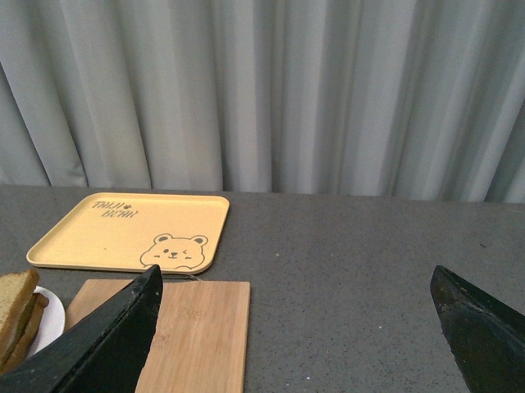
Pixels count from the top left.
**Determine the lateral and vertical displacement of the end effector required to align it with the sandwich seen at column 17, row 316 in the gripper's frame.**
left 27.7 centimetres, down 21.8 centimetres

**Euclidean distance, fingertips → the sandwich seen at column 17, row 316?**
39.0 centimetres

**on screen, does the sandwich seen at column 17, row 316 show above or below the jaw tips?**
below

